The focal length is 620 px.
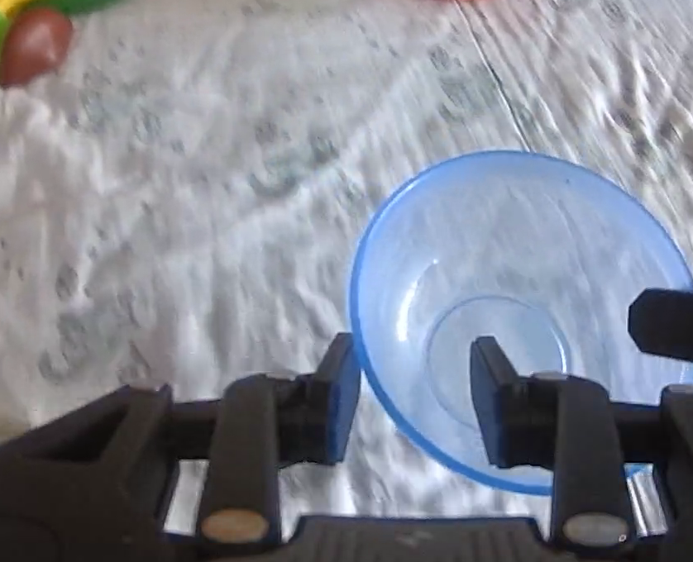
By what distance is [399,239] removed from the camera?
16.0cm

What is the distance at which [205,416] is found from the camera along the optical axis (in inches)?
3.81

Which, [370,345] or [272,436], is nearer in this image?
[272,436]

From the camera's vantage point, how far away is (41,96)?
0.971 feet

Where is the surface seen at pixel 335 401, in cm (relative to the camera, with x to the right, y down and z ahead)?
(-0.2, 2.3, 11.4)

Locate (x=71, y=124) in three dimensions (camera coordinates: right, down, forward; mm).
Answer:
(-144, -76, 288)

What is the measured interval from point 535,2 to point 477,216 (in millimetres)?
244

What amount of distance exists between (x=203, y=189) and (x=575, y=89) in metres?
0.204

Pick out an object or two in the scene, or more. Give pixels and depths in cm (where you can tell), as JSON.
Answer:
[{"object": "clear blue bowl", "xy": [516, 264]}, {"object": "printed white cloth", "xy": [209, 183], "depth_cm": 27.4}]

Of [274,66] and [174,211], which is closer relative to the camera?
[174,211]

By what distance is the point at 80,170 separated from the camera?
275mm

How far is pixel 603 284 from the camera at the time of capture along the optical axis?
164mm

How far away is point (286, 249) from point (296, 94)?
3.44 inches

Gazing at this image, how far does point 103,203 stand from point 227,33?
0.394 ft

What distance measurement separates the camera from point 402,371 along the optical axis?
153mm

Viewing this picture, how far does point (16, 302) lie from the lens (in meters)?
0.246

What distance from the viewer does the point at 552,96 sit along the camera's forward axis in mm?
306
